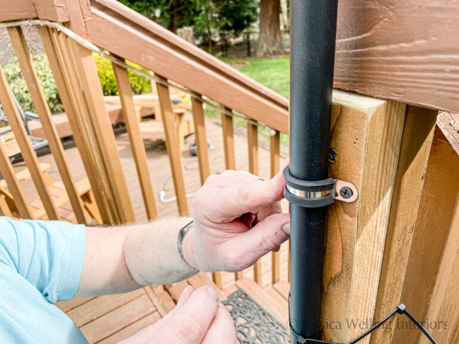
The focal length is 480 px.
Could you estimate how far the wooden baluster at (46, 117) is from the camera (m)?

1.22 m.

